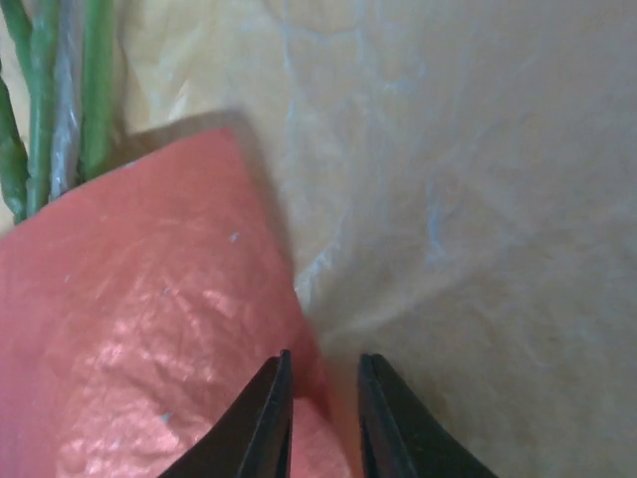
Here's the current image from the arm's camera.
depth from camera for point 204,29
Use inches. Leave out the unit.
4
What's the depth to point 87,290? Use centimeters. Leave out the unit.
10
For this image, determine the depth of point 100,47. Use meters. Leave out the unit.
0.10
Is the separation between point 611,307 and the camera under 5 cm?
No.
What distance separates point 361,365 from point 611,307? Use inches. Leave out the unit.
2
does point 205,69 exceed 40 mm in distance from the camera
Yes.
